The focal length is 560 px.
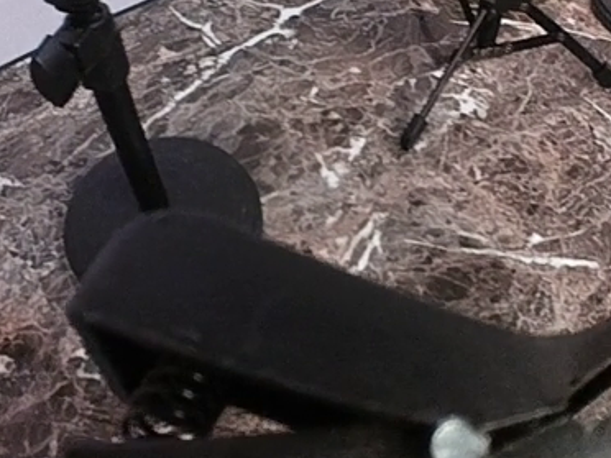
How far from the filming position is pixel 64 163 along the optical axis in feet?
1.124

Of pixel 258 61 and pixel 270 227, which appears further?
pixel 258 61

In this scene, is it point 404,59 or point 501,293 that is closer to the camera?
point 501,293

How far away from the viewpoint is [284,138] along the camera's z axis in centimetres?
35.3

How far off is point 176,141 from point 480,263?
7.52 inches

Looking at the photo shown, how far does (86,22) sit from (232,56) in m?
0.216

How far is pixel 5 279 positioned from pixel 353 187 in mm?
213

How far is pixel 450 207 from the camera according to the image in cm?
32.3

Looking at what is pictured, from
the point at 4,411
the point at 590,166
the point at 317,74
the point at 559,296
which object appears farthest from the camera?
the point at 317,74

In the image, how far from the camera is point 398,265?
0.997 ft

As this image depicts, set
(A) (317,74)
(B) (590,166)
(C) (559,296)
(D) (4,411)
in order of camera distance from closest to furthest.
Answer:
1. (D) (4,411)
2. (C) (559,296)
3. (B) (590,166)
4. (A) (317,74)

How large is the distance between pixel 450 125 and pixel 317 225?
118mm

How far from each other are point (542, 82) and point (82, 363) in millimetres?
358

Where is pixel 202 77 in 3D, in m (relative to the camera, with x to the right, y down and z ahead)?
(-0.073, -0.106, 0.384)

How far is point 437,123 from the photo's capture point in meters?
0.359

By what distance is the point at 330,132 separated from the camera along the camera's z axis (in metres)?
0.356

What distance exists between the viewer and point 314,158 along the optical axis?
344 millimetres

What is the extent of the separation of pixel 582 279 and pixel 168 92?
0.964 feet

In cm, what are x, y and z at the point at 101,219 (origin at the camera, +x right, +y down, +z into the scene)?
(-11.2, -0.4, 29.7)

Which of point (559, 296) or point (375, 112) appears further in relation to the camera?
point (375, 112)

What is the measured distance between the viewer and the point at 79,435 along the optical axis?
9.82 inches

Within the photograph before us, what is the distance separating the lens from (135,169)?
264 mm

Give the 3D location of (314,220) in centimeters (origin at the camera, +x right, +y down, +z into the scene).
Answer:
(0.5, -0.5, 31.9)
